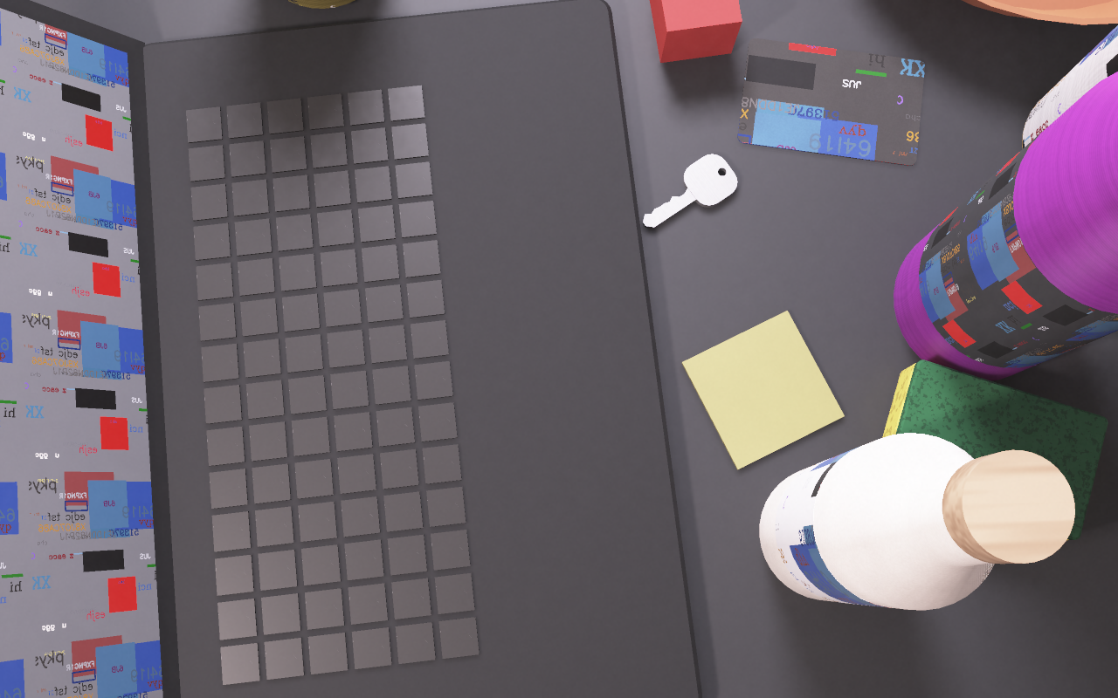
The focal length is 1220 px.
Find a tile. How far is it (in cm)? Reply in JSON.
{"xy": [762, 389], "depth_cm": 55.9}
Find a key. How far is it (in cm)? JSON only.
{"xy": [698, 188], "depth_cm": 57.5}
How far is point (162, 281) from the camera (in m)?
0.557
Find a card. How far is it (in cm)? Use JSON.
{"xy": [831, 101], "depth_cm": 58.6}
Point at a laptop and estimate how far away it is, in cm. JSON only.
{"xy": [330, 366], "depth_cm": 54.9}
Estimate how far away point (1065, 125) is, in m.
0.389
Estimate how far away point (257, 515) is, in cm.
53.7
